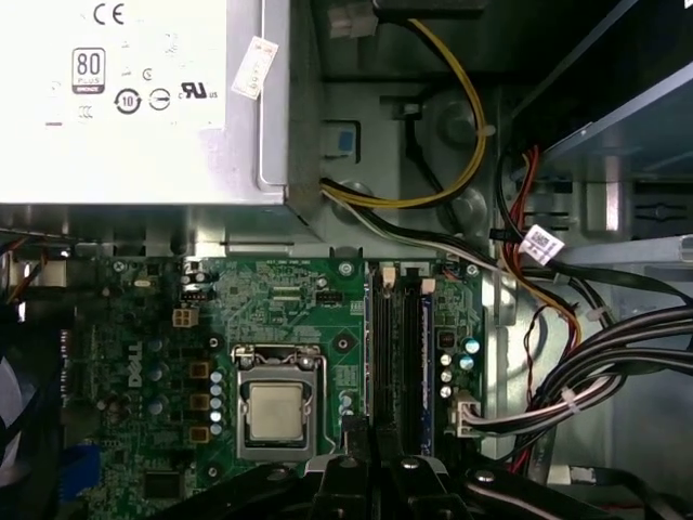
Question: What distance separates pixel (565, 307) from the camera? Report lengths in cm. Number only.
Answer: 23

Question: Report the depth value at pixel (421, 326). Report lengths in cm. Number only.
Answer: 24

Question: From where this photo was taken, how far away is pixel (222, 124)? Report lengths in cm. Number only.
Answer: 11

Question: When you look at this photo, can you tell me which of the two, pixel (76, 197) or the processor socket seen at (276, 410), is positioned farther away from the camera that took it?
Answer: processor socket seen at (276, 410)

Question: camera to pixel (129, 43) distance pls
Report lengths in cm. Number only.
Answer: 11

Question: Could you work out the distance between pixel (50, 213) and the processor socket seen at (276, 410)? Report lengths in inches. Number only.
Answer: 6

